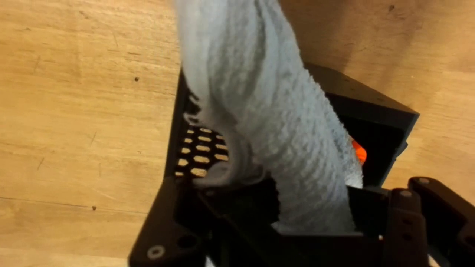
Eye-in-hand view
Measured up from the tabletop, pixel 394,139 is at 12.8 centimetres.
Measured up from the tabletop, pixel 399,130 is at 12.9 centimetres.
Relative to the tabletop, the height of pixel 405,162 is 0.0 centimetres.
